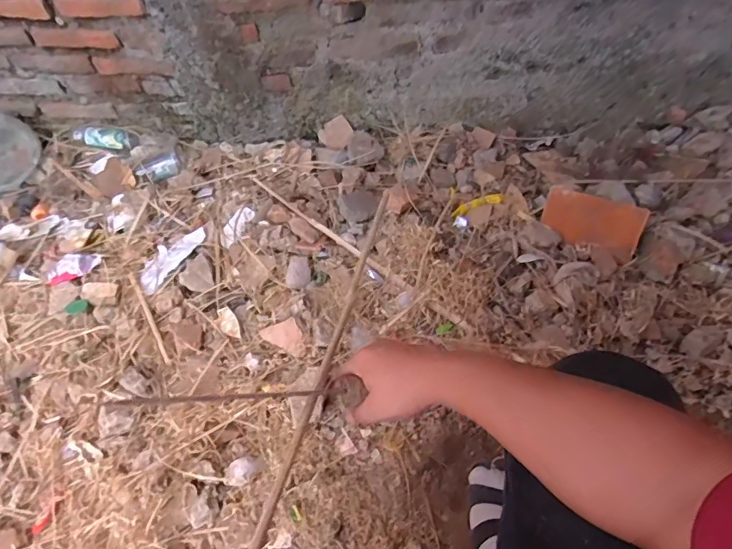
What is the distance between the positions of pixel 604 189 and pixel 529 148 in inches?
11.32

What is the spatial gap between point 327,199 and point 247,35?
41.8 centimetres

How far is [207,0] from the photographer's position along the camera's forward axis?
1.069 m

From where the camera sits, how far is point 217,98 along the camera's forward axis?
48.75 inches

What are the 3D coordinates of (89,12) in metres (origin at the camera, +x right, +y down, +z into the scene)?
(-0.621, -0.593, 1.116)

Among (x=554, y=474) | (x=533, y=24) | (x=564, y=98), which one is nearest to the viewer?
(x=554, y=474)

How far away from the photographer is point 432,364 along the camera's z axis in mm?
450

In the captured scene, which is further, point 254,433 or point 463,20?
point 463,20

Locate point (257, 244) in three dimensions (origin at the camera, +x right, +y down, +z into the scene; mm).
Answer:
(-239, -68, 1079)

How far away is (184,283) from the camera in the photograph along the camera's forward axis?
1042 mm

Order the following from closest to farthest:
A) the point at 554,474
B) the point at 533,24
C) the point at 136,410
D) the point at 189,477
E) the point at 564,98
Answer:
the point at 554,474 → the point at 189,477 → the point at 136,410 → the point at 533,24 → the point at 564,98

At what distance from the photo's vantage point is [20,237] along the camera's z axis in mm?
1208

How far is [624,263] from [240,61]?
3.286 feet

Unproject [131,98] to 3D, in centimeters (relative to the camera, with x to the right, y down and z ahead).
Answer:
(-60.6, -45.9, 127.8)

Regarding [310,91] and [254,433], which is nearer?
[254,433]

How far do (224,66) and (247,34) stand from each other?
10.2cm

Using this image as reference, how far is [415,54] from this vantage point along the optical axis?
115.4cm

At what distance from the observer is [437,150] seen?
1.198 meters

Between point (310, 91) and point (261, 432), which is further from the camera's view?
point (310, 91)

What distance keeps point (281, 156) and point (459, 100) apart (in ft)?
1.590

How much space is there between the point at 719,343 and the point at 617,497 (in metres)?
0.689

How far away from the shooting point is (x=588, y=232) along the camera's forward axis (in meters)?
0.986

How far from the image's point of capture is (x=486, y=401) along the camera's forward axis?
1.351 feet
